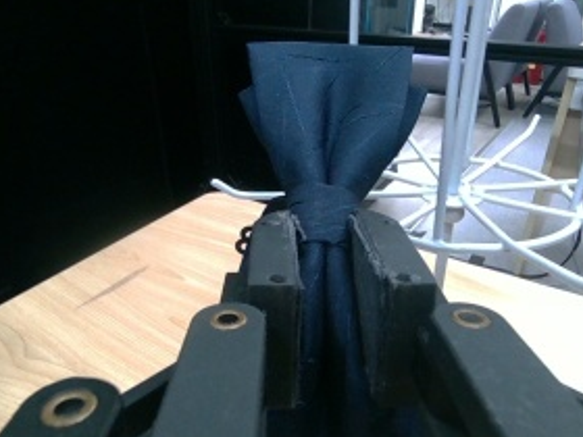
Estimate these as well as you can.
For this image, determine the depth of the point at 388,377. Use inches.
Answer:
3.1 in.
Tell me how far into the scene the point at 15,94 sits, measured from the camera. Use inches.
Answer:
40.0 in.
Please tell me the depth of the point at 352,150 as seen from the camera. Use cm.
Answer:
11.7 cm.
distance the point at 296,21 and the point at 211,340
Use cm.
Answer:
143.1 cm.
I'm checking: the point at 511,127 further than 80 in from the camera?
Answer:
Yes.
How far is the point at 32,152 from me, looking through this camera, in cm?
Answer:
108.3 cm.
